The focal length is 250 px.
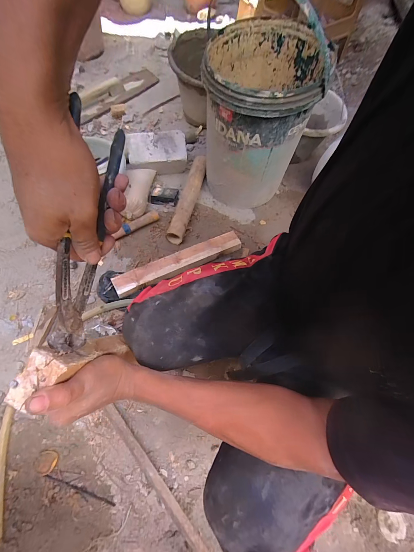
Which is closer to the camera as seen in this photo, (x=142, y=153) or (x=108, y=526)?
(x=108, y=526)

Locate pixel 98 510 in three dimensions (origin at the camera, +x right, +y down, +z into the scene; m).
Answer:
(-0.238, 0.517, 0.474)

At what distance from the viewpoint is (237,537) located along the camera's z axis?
246mm

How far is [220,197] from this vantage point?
0.880 metres

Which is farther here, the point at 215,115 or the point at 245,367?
the point at 215,115

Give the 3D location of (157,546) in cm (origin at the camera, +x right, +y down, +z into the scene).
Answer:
(-10.5, 57.5, 46.1)

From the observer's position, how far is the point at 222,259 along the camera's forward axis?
807 mm

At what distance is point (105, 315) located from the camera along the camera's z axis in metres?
0.680

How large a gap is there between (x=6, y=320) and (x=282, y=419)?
0.771 m

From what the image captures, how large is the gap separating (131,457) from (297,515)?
1.393 feet

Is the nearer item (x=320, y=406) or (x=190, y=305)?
(x=320, y=406)

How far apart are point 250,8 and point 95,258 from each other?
5.135ft

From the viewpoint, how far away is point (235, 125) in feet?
2.107

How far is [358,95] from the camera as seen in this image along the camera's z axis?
114.7 centimetres

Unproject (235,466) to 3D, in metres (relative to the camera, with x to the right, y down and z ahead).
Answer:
(0.034, 0.237, 0.285)

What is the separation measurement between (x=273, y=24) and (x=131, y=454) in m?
1.093

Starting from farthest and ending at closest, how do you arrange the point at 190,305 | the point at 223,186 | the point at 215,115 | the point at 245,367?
the point at 223,186, the point at 215,115, the point at 245,367, the point at 190,305

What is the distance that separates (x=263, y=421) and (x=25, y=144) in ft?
1.059

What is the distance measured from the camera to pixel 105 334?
0.570m

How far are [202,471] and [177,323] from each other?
43.7 centimetres

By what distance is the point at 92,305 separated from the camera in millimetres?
689

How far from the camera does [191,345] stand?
1.135 feet

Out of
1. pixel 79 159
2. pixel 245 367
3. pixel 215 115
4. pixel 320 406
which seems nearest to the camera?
pixel 79 159
